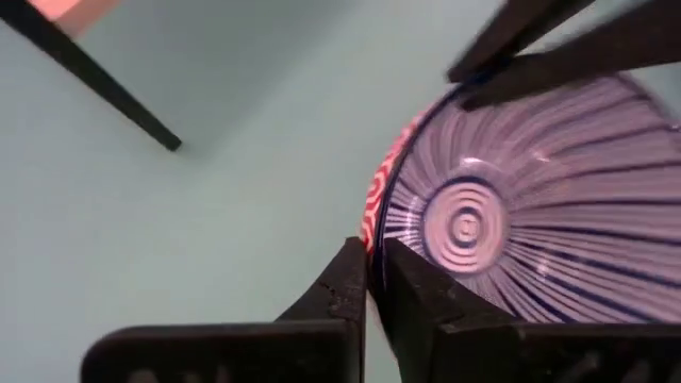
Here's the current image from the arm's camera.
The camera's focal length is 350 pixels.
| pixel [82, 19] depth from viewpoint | 0.29 metres |
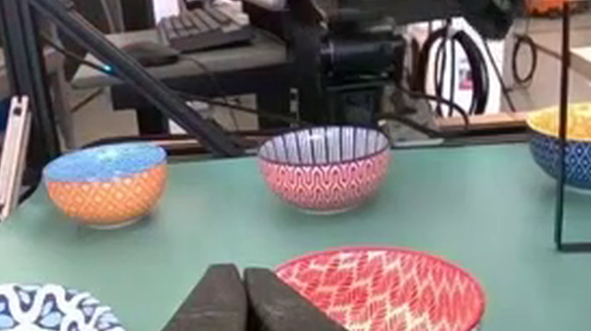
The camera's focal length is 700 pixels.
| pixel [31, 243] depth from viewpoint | 0.62 metres |
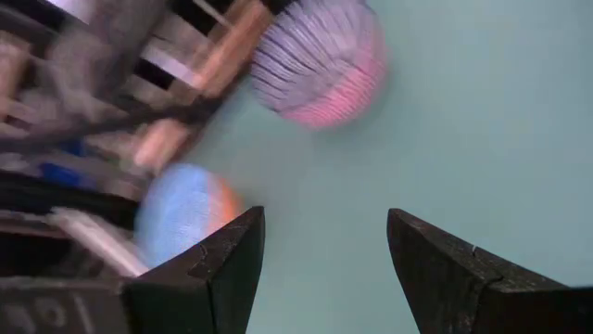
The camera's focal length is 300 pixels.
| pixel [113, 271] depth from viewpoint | 0.41 metres |
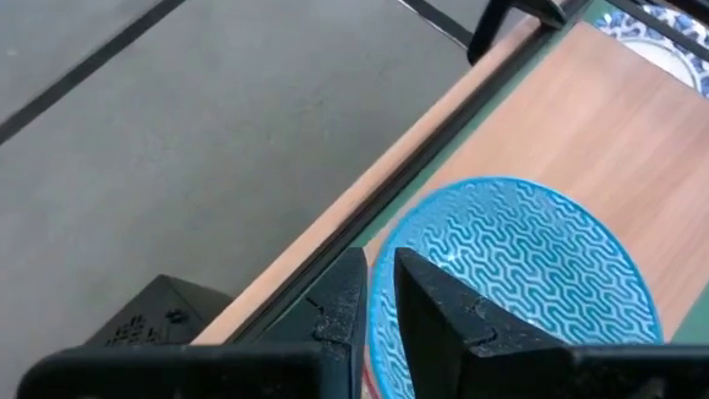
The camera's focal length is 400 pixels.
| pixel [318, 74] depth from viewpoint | 1.32 metres |
